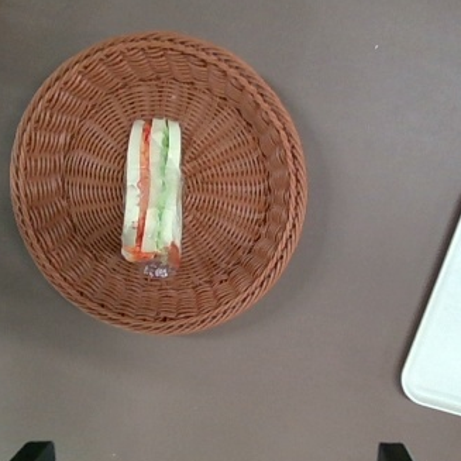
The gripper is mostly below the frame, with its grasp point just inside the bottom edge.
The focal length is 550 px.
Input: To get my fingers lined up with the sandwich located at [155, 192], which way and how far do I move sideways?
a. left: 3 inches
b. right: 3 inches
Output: a.
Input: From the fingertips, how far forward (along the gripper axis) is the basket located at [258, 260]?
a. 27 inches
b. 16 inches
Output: b.
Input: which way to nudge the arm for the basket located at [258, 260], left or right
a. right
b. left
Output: a.
